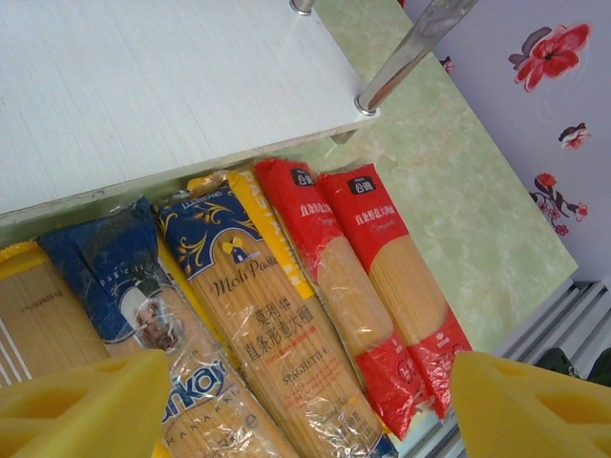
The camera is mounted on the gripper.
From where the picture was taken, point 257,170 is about 15.3 inches away.
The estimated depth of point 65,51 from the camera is 12.3 inches.
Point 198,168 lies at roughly 13.1 inches from the camera.
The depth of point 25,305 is 10.4 inches.
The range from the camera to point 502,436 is 2.8 inches.
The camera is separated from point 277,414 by 11.5 inches.
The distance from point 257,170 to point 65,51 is 7.6 inches.
